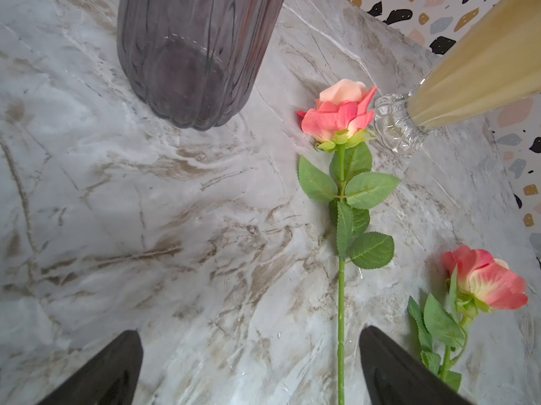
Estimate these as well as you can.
How far do you reckon point (81,152) is from point (120,184)?
1. 17.8 centimetres
2. 3.1 centimetres
3. 5.6 centimetres
4. 10.0 centimetres
Answer:
2
How far do you reckon point (265,382) is from point (113,234)?
1. 14.6 centimetres
2. 6.9 centimetres
Answer:
1
How far do you reckon point (6,255) is from point (192,141)?
1. 6.9 centimetres
2. 13.2 centimetres
Answer:
2
what depth is point (81,152) at
1. 23.4 centimetres
2. 14.4 centimetres
Answer:
2
How far away from the viewer does point (120,184) sit?
1. 8.1 centimetres
2. 15.0 centimetres
3. 28.0 centimetres
Answer:
2
From where this photo was taken, how far away is point (192,141)?
1. 18.7 centimetres
2. 70.2 centimetres
3. 36.2 centimetres
Answer:
1
